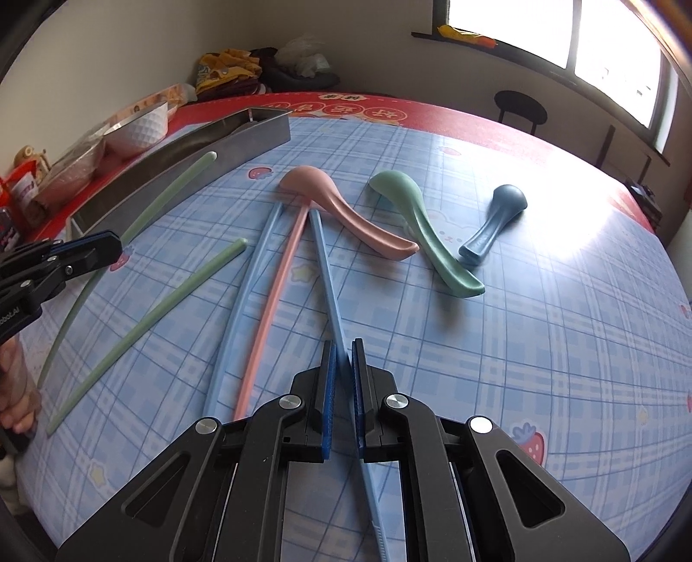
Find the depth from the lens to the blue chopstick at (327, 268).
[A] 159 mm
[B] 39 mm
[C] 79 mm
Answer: [A]
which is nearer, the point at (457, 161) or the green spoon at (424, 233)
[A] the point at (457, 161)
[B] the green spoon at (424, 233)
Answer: [B]
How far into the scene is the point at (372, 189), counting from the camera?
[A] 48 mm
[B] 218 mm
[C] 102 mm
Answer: [B]
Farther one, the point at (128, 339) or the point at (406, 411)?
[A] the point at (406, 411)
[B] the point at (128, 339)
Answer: [B]
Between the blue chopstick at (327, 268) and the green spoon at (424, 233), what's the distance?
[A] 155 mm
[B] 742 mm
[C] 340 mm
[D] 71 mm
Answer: [D]
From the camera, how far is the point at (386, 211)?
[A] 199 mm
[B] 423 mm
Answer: [A]
